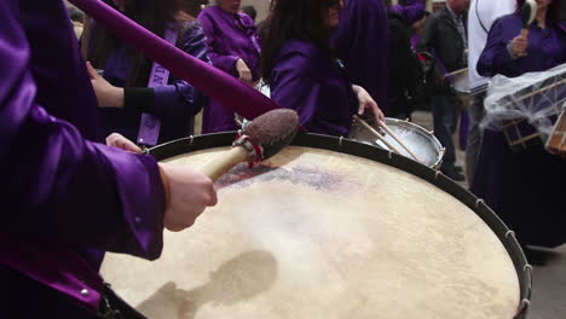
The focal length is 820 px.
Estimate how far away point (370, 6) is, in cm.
339.2
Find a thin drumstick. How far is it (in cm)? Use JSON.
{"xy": [376, 134], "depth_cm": 287.4}
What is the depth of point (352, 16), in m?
3.361
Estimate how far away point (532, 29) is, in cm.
368.0
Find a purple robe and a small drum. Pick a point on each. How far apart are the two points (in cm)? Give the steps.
Purple robe: at (225, 57), depth ≈ 384.0 cm
Small drum: at (408, 138), depth ≈ 301.1 cm
Offset across the image ≈ 83.1 cm
Depth offset = 384.0 − 301.1 = 82.9 cm
Straight-line distance = √(offset across the image² + depth offset²) = √(83.1² + 82.9²) = 117.4 cm
